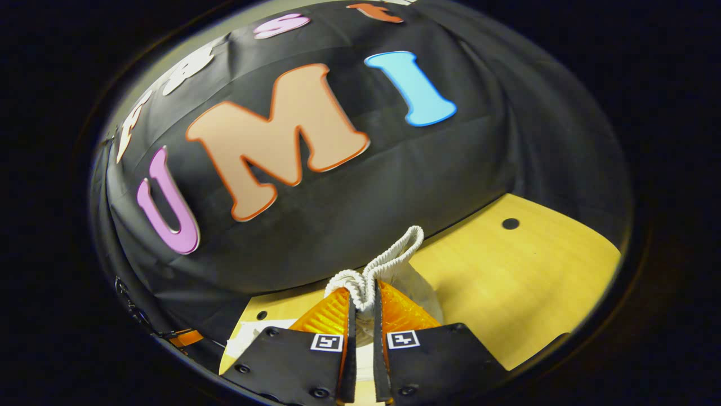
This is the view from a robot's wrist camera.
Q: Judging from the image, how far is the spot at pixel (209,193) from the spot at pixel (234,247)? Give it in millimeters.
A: 159 mm.
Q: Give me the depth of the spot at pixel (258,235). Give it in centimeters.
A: 34.8 cm.
